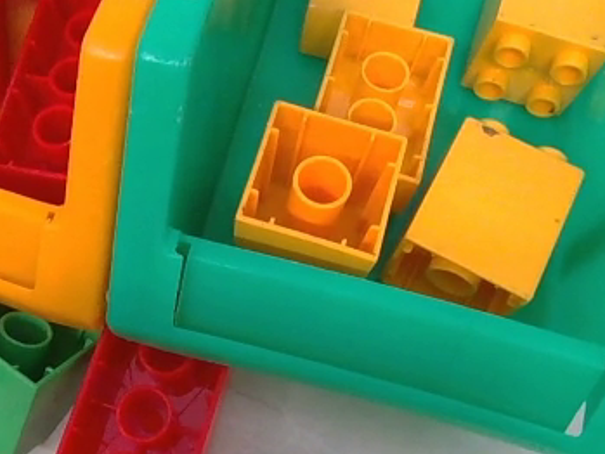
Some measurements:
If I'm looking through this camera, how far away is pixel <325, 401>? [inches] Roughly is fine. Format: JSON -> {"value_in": 7}
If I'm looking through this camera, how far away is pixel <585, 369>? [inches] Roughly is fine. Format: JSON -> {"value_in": 6}
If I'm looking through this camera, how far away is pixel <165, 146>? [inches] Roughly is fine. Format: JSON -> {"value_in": 5}
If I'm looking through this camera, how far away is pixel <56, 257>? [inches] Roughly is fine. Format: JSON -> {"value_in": 6}
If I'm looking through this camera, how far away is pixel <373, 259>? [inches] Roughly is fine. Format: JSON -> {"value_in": 6}
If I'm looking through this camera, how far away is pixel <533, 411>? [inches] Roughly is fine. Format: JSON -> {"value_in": 6}
